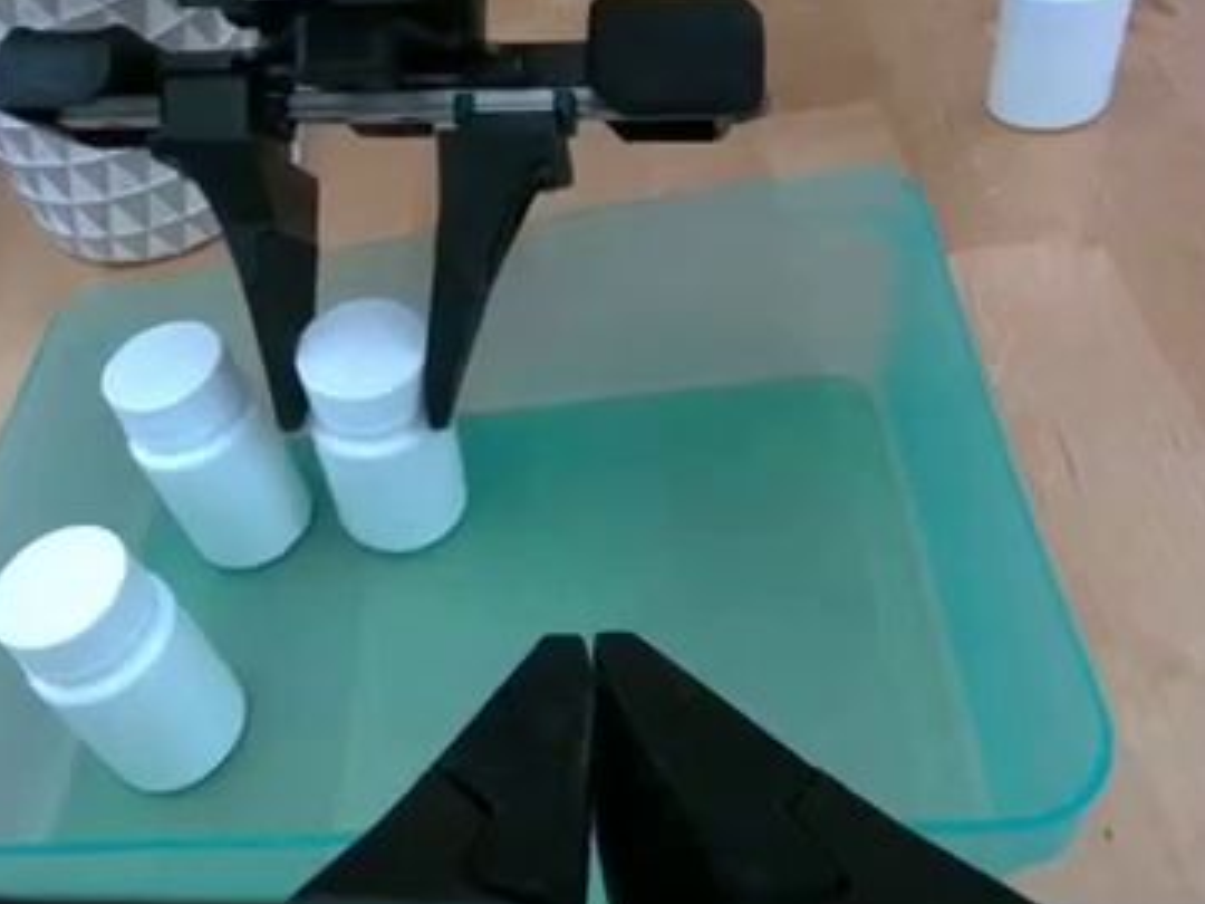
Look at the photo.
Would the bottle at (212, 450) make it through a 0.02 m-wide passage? nope
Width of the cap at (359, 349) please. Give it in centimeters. 3.1 cm
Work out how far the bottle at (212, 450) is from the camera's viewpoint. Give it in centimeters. 29.9 cm
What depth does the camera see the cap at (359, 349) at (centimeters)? 28.0 cm
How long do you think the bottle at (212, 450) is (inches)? 3.0 in
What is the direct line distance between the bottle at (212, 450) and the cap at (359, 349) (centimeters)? 5.3 cm
